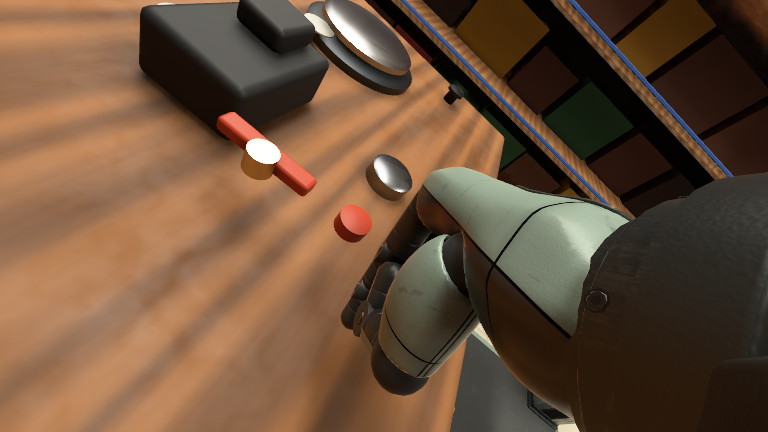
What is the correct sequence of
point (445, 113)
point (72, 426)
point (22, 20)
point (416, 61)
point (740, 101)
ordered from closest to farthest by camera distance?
point (72, 426), point (22, 20), point (445, 113), point (416, 61), point (740, 101)

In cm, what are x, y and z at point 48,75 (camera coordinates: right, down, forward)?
(-22.0, -9.2, 19.6)

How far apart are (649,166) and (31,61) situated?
252.4 centimetres

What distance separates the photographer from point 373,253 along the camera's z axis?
275 mm

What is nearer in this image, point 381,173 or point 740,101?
point 381,173

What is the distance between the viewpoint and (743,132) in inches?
62.95

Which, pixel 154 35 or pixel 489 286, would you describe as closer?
pixel 489 286

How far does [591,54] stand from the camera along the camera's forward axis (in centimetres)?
204.6

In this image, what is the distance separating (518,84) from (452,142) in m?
1.706

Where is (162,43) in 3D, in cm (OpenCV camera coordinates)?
(-15.5, -12.1, 21.0)

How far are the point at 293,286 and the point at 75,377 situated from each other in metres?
0.112

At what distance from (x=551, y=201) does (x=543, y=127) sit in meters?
2.104

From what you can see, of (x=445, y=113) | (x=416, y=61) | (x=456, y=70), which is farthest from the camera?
(x=456, y=70)

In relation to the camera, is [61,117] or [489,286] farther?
[61,117]

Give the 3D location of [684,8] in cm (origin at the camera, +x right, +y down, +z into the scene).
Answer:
(143.5, -99.1, 143.3)

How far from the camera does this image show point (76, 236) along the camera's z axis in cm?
16.2

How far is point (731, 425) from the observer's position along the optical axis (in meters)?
0.023

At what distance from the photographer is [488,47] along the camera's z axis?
1813mm

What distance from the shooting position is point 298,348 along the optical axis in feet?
0.642

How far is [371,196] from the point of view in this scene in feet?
1.034

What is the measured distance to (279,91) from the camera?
0.251 meters

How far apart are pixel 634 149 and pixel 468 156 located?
76.99 inches

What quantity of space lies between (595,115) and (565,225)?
2246 millimetres
